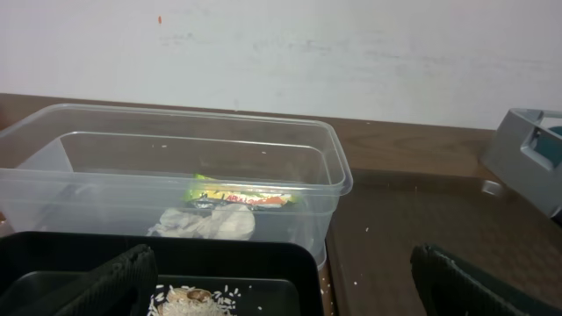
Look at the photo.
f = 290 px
The gripper's remaining advance to be level with the black tray at (46, 257) is 11.5 centimetres.
The side offset from the fingertips to the black tray at (46, 257) works out to 21.1 centimetres to the left.
